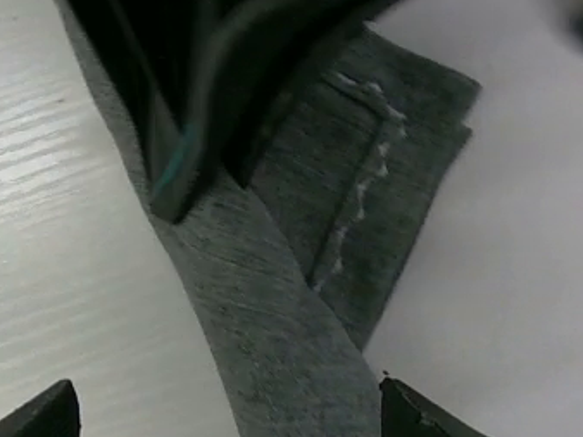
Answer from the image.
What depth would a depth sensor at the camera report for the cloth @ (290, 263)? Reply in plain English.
That's 21.0 cm.
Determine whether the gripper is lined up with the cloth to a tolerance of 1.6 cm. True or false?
False
